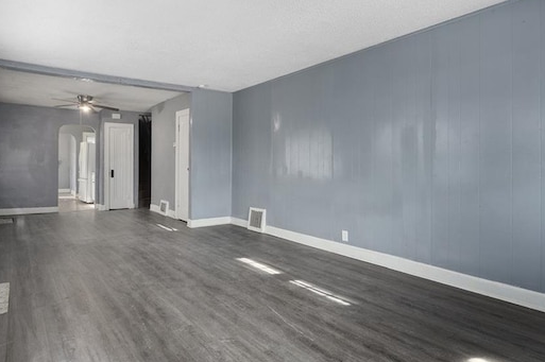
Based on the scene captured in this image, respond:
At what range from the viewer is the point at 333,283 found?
11.6 ft

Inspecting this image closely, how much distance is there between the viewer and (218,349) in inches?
88.6

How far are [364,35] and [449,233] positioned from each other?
7.59ft

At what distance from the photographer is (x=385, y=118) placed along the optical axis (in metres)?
4.09

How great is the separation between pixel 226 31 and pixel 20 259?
3.81 metres

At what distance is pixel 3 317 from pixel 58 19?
9.03ft

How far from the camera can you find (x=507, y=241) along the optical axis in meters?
3.17

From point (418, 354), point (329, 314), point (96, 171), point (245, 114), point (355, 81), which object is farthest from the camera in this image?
point (96, 171)

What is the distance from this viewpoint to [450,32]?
3.49 meters

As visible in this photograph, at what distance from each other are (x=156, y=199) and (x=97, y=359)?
6.39m

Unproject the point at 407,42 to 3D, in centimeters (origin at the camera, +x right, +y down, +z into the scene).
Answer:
(152, -158, 386)

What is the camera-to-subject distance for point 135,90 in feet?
21.0

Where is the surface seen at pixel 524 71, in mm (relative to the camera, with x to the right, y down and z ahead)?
(2180, -959, 3035)

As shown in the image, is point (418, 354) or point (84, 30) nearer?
point (418, 354)

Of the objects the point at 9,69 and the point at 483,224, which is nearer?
the point at 483,224

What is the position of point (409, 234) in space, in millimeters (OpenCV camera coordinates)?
(1519, 586, 3890)

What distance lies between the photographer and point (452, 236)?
3540 mm

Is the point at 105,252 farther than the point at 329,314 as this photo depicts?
Yes

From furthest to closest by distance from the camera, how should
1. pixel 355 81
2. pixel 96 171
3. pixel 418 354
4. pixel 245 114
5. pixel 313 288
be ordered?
pixel 96 171, pixel 245 114, pixel 355 81, pixel 313 288, pixel 418 354

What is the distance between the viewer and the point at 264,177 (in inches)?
236

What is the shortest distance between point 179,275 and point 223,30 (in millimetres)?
2725

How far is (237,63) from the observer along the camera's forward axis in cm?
473

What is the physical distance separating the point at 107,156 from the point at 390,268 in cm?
740
